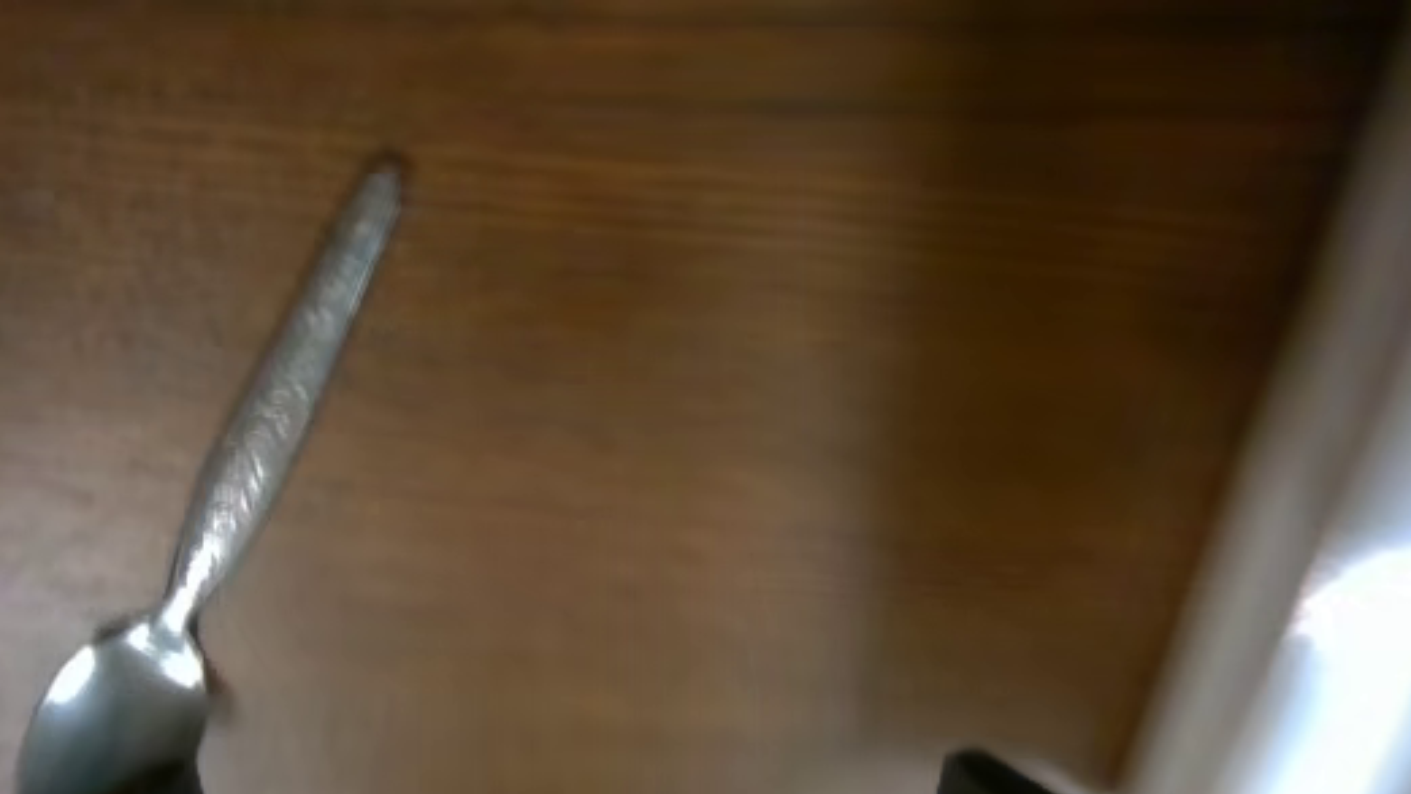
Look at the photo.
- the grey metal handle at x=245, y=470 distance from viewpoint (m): 0.142
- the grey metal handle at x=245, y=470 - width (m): 0.010
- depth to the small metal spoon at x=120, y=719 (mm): 158
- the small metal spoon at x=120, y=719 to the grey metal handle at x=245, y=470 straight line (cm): 5.5
